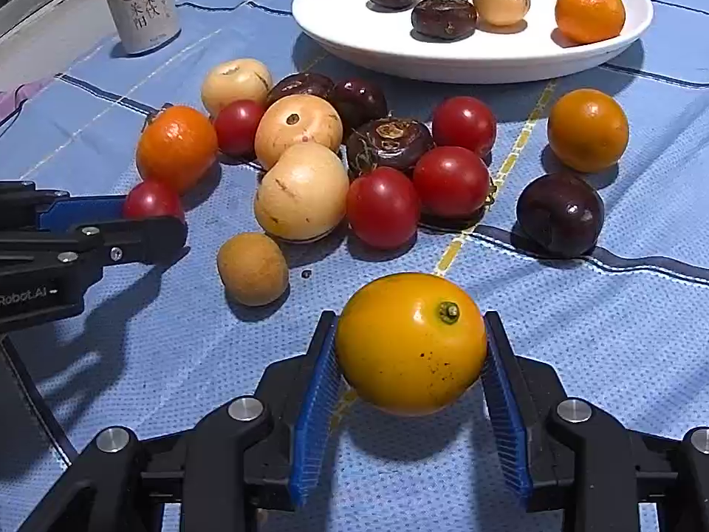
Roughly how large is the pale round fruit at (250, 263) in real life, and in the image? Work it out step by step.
Actual span: about 2.7 cm
Opposite edges: (238, 234), (267, 303)
Apparent span = sqrt((267 - 238)^2 + (303 - 234)^2) = 75 px
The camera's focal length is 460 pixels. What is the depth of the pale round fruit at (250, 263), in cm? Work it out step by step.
Depth = focal length * actual span / apparent span = 460 * 2.7 / 75 = 16.6 cm
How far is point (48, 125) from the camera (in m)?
0.30
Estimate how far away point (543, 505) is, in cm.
6.2
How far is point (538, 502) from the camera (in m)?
0.06
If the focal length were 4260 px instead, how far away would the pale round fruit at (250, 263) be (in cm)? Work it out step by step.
Depth = focal length * actual span / apparent span = 4260 * 2.7 / 75 = 153.4 cm
